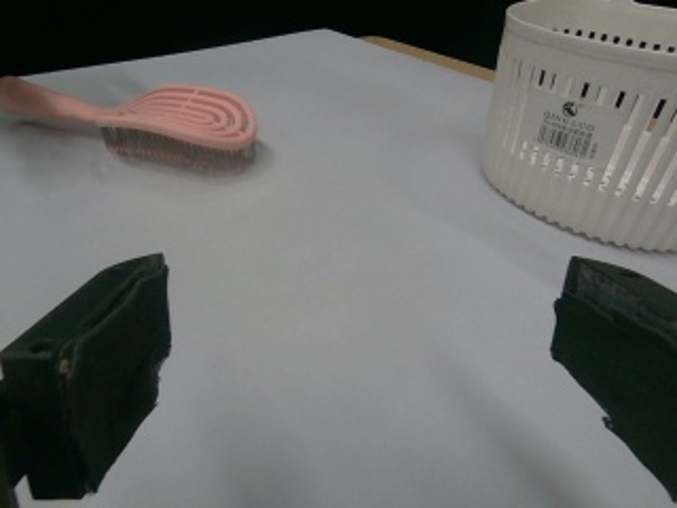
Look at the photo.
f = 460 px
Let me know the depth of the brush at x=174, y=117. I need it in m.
around 0.325 m

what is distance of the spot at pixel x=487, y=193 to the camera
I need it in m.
around 0.307 m

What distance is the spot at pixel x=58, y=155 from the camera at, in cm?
around 33.8 cm

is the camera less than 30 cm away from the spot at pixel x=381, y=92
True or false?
false

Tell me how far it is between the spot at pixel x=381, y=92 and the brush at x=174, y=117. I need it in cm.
around 21.9 cm

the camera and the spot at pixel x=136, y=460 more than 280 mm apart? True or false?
false

